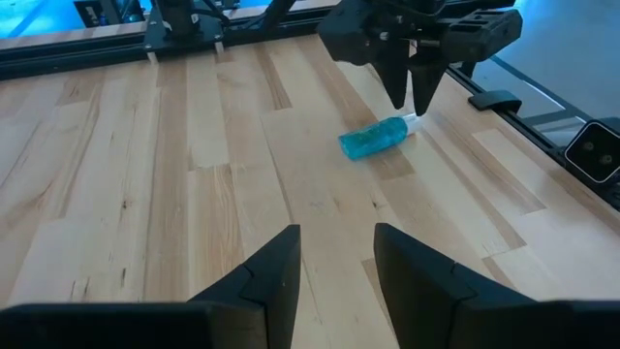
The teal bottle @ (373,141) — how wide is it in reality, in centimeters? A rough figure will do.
Approx. 3 centimeters.
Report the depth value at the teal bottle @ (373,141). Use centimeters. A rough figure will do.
Approx. 32 centimeters.
